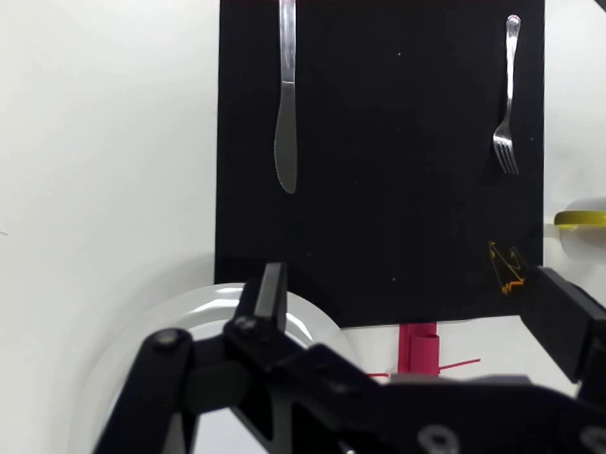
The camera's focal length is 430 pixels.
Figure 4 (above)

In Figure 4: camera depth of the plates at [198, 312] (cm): 35.7
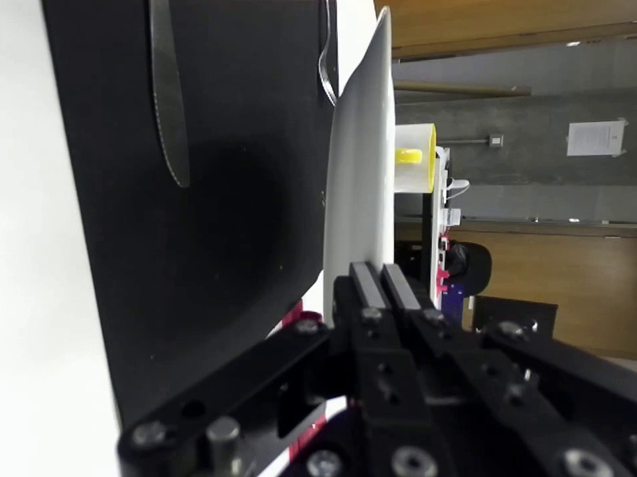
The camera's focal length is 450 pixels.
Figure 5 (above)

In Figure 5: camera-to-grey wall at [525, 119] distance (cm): 408.5
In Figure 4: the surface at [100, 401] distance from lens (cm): 35.1
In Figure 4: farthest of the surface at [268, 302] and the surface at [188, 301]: surface at [188, 301]
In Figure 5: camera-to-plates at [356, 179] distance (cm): 19.9
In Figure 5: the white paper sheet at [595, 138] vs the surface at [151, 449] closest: surface at [151, 449]
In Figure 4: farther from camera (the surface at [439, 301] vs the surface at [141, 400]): surface at [439, 301]
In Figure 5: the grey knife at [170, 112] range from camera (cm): 21.6
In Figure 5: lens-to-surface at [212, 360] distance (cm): 26.7
